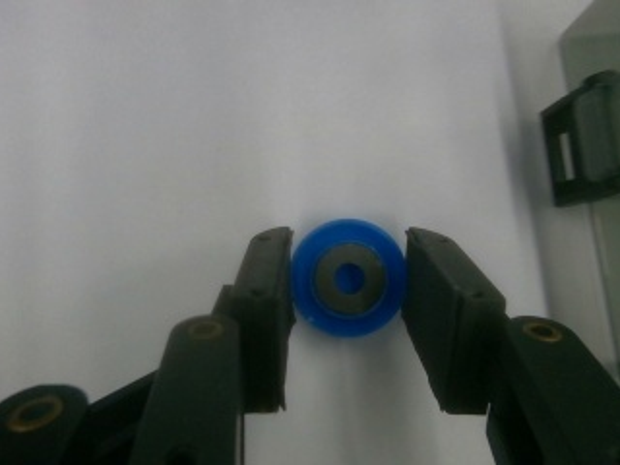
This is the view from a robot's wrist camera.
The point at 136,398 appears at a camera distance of 64 mm.
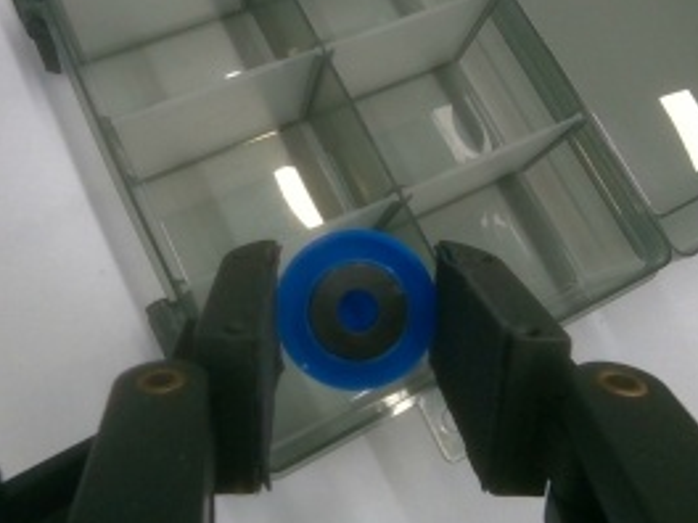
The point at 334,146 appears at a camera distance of 188 mm.
